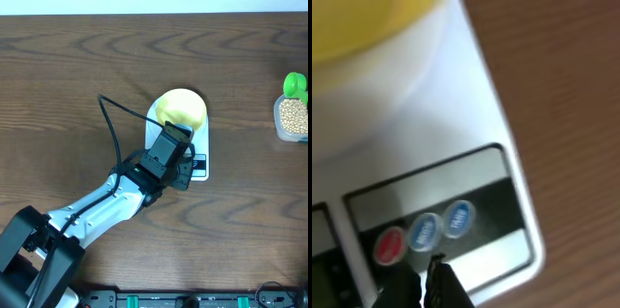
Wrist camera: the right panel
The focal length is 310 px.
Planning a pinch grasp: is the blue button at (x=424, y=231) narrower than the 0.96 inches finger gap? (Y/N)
Y.
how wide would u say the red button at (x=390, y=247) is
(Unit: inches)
Maybe 0.5 inches.
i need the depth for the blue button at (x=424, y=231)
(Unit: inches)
That's 4.8 inches.
